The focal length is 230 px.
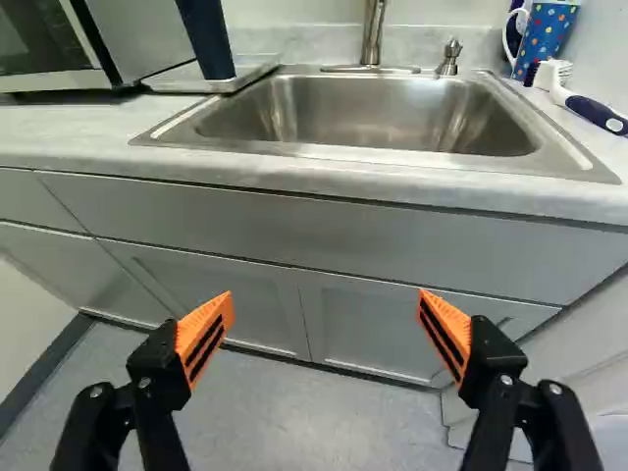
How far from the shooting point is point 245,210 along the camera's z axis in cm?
34.6

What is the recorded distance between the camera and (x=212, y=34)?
46.8cm

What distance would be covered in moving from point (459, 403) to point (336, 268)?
685mm

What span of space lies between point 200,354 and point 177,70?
73.4 cm

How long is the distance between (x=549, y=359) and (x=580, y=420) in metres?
0.47

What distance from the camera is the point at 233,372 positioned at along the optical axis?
915 mm

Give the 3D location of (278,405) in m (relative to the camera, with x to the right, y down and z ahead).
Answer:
(-0.162, 0.578, 0.842)

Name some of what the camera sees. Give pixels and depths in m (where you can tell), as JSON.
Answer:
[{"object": "white-headed brush", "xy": [595, 110]}, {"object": "faucet", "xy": [373, 34], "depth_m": 0.568}, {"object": "counter", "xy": [78, 129], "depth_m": 0.400}, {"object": "dotted mug", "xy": [549, 36], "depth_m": 0.454}, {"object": "tray", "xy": [235, 84], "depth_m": 0.496}, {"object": "sink", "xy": [393, 112], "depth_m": 0.628}]

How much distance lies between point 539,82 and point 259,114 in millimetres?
636

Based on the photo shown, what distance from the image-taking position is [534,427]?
10.1 cm

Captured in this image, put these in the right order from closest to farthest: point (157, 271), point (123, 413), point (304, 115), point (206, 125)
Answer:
point (123, 413) → point (206, 125) → point (157, 271) → point (304, 115)

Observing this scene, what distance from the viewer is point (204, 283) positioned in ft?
1.83

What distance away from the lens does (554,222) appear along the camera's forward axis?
0.26m

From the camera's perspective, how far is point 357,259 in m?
0.38

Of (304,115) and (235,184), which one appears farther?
(304,115)

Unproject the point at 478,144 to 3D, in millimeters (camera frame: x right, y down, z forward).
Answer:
(331, -215, 497)

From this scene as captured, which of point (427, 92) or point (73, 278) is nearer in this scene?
point (427, 92)

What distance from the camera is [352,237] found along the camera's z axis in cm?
34.6
